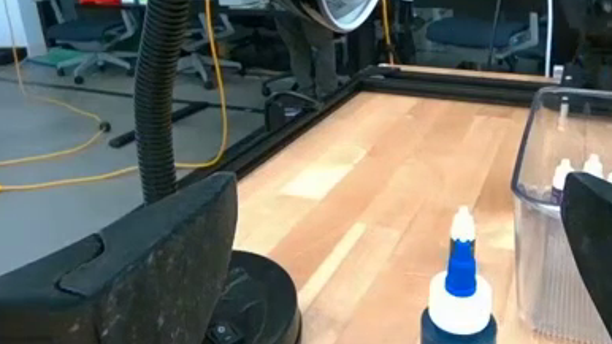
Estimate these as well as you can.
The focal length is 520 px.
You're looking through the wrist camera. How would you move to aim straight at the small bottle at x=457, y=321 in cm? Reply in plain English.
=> 3.1 centimetres right and 10.3 centimetres down to line up with the small bottle at x=457, y=321.
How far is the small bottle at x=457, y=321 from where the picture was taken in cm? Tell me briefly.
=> Estimated at 21.5 centimetres.
